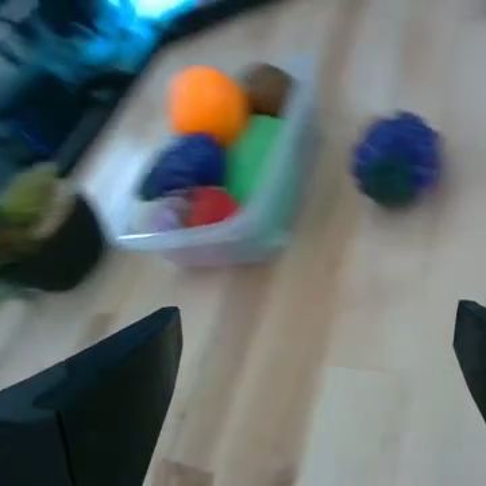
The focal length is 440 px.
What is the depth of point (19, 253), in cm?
33.4
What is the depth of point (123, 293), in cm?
34.3
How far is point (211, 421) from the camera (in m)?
0.23
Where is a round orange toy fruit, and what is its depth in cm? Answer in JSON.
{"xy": [208, 99], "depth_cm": 27.9}
